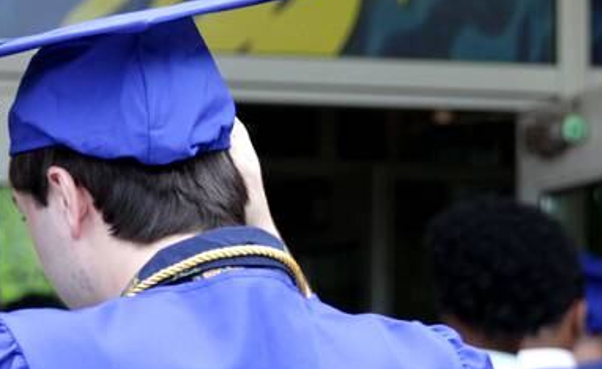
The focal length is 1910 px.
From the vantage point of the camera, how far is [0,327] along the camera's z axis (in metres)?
1.73

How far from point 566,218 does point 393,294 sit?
273cm

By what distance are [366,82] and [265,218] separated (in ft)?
10.0

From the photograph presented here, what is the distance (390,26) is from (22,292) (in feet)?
3.93

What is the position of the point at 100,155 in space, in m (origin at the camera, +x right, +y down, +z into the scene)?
(-0.20, -0.03, 1.85)

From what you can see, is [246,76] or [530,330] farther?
[246,76]

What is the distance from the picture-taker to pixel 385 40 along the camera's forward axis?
5.08 meters

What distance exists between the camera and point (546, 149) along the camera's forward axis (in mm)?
5063

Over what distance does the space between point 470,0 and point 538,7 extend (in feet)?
0.65

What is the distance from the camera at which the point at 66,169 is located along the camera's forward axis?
73.5 inches

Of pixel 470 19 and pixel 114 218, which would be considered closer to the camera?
pixel 114 218

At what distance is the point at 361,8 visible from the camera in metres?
5.06

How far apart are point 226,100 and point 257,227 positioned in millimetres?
140

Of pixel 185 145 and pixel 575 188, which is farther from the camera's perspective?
pixel 575 188

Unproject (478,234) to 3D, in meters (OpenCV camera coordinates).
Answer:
(0.35, 0.10, 3.74)

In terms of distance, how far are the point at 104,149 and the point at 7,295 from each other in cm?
306

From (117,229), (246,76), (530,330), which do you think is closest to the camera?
(117,229)

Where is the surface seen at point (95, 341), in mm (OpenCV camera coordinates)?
(-186, 142, 1724)

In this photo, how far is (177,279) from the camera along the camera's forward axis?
5.92 feet

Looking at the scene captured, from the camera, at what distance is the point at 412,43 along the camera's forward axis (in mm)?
5094

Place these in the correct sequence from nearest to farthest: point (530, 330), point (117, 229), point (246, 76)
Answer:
1. point (117, 229)
2. point (530, 330)
3. point (246, 76)

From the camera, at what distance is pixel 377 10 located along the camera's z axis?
508 centimetres

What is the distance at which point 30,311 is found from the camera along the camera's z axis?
1.78m
